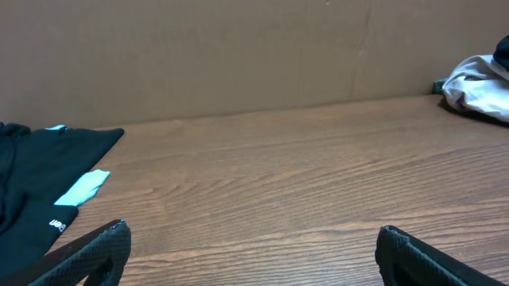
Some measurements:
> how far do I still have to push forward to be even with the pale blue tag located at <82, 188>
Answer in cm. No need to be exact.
25
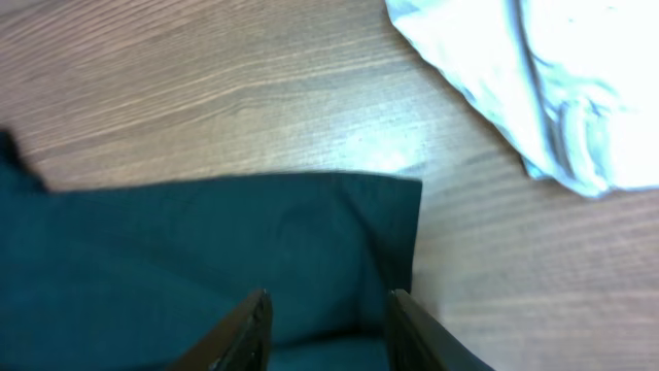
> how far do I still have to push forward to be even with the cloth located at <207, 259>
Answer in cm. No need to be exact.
18
